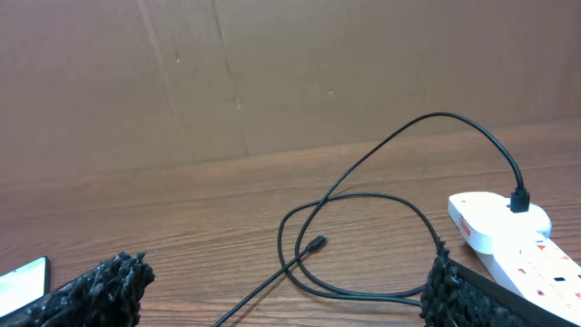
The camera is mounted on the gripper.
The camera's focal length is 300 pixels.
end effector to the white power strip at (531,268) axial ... 12.4 centimetres
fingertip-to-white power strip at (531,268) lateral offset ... 21.3 centimetres right
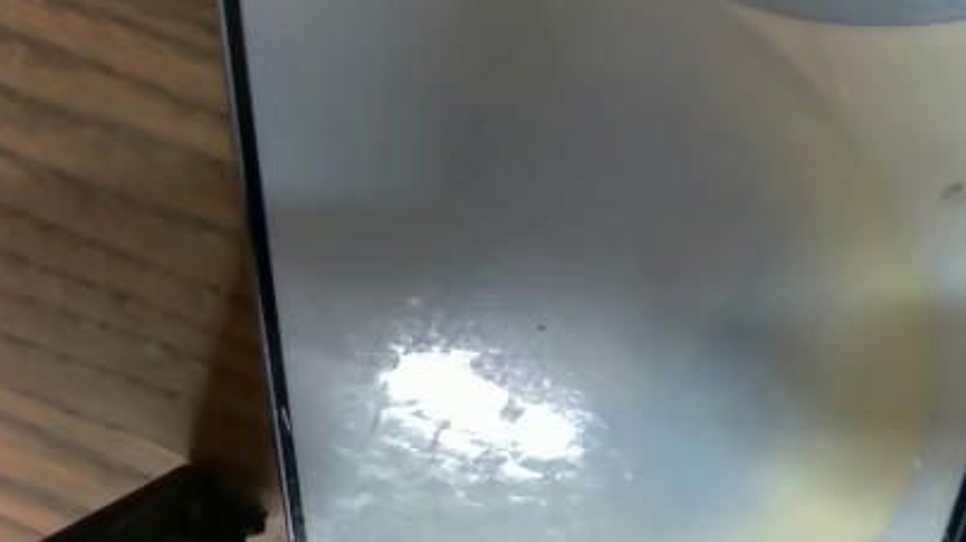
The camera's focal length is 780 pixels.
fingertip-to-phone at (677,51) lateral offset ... 0.9 centimetres right
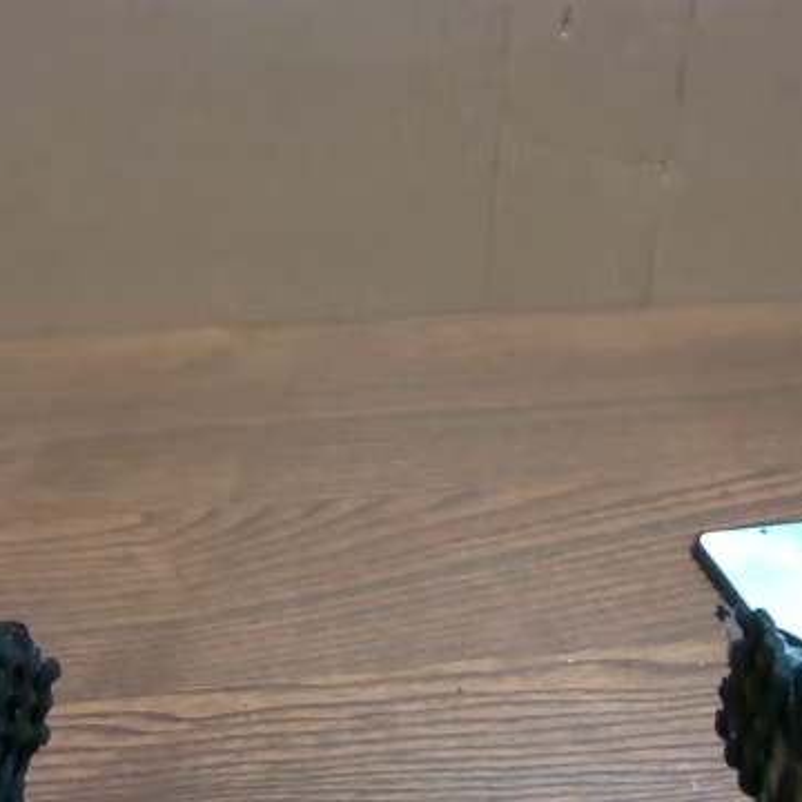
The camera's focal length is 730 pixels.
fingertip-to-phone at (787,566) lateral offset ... 18.9 centimetres right
